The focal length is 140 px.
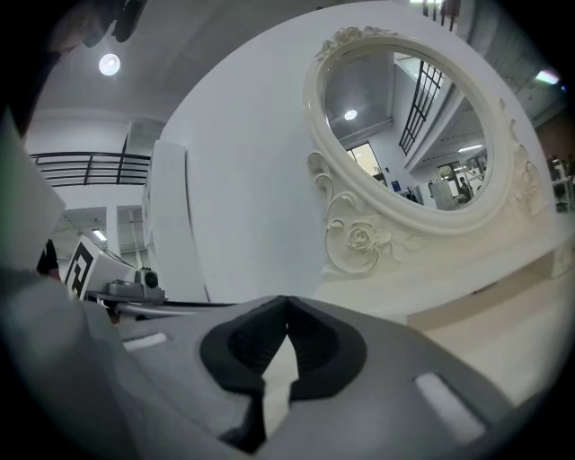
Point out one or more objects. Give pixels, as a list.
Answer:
- tabletop [521,341]
- mirror [404,126]

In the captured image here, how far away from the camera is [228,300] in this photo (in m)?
0.633

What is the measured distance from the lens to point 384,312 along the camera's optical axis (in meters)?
0.149

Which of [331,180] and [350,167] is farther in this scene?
[331,180]

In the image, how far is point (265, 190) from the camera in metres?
0.455

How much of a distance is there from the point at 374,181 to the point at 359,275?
0.210 meters

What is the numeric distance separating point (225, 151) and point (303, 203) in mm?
490

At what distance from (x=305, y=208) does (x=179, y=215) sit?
841 millimetres

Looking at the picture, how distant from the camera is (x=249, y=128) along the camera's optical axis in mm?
477

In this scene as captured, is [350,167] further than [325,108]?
No

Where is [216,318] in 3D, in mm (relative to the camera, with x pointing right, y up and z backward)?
(-39, -48, -61)

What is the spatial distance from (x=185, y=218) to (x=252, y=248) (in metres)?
0.626

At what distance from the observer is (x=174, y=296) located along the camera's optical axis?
592 millimetres

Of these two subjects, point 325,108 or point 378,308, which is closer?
point 378,308

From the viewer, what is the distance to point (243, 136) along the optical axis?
1.629 feet

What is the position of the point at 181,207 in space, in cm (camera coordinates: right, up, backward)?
(-71.7, 15.1, -76.2)

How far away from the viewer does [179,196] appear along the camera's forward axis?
76.1 cm

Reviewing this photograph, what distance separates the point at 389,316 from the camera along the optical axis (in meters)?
0.143
